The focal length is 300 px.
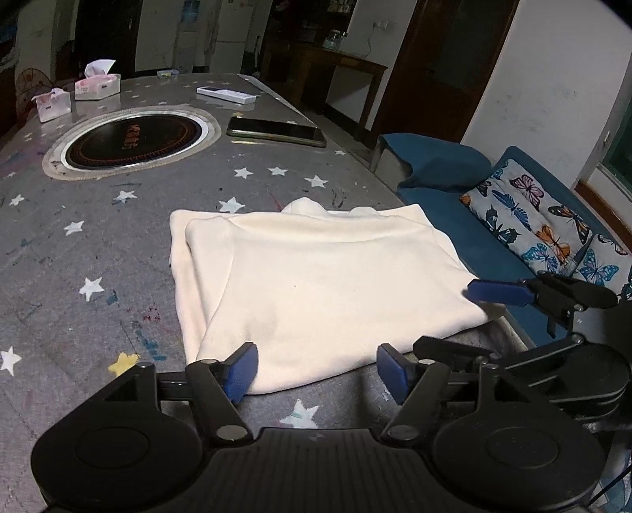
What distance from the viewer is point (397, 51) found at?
1.787 meters

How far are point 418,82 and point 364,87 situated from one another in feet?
1.726

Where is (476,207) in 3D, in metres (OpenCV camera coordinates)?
(0.722, -0.320, 1.176)

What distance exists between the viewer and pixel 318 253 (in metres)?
0.228

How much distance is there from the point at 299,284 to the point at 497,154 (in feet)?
5.861

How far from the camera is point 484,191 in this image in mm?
1214

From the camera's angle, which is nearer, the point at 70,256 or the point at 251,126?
the point at 70,256

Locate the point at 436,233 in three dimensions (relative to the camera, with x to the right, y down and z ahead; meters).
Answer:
(0.131, -0.049, 0.303)

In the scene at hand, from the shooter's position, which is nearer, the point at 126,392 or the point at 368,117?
the point at 126,392

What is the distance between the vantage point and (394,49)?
1804 millimetres

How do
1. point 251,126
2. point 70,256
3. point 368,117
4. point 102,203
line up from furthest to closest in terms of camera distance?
1. point 368,117
2. point 251,126
3. point 102,203
4. point 70,256

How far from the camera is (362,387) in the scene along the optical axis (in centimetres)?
18.6

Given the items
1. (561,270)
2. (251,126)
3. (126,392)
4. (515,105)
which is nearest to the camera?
(126,392)

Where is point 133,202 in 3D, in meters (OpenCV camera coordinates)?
(-0.190, -0.078, 0.253)

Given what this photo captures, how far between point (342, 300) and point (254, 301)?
0.199ft

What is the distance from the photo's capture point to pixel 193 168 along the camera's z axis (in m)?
0.319

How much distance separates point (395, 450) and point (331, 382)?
0.132 metres

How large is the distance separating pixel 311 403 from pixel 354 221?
17.2 cm

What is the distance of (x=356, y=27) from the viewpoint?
202.5cm

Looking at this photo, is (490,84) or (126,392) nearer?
(126,392)

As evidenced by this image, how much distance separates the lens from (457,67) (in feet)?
4.940

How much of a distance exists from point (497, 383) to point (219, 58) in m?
4.692

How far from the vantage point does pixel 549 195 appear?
1.077 meters
